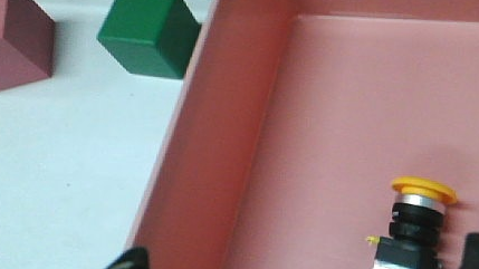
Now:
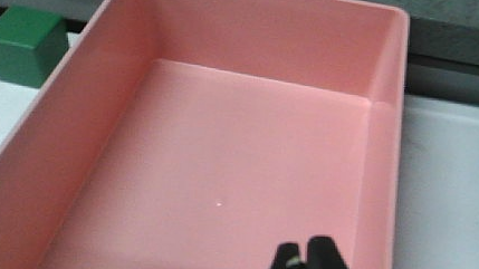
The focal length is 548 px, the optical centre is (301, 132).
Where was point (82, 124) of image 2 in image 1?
[225, 149]
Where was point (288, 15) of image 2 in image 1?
out of view
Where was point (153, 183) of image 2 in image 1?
[319, 199]
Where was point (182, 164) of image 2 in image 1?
[349, 168]
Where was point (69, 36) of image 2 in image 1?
[193, 3]
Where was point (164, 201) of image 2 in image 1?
[336, 223]
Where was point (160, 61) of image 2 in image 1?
[300, 19]
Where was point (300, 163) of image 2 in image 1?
out of view
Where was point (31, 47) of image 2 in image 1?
[153, 46]
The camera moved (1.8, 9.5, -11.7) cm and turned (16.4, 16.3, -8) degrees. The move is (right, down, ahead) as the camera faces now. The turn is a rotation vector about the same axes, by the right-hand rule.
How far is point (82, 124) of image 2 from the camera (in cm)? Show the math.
In image 1: (225, 149)
Lens distortion: small
Corrected for the turn = (225, 149) rotated by (-16.4, -16.3, 8) degrees = (31, 297)
Shift in y = 297 − 124 = 173 px
Pixels from centre = 297 − 132 = 165 px
Depth = (focal length × move down − pixels from centre × move ahead) ÷ shift = (548 × 9.5 − 165 × (-11.7)) ÷ 173 = (5206 − (-1930.5)) ÷ 173 = 7136.5 ÷ 173 = 41.3 cm
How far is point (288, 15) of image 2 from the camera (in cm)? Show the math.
In image 1: out of view, so can't triangulate
Estimated depth ≈ 47.3 cm
